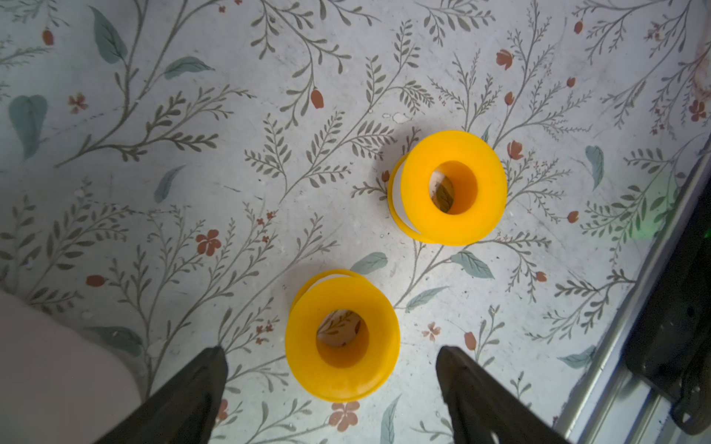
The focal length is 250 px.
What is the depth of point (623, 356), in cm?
16.3
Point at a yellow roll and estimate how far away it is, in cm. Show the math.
Pixel: (339, 373)
Edges: (285, 336), (399, 336)
Span in pixels = 399 − 285 = 114 px
Actual span ≈ 5.8 cm
Depth = focal length × actual span ÷ span in pixels = 250 × 5.8 ÷ 114 = 12.7 cm
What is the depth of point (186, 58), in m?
0.14
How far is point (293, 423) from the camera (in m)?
0.14
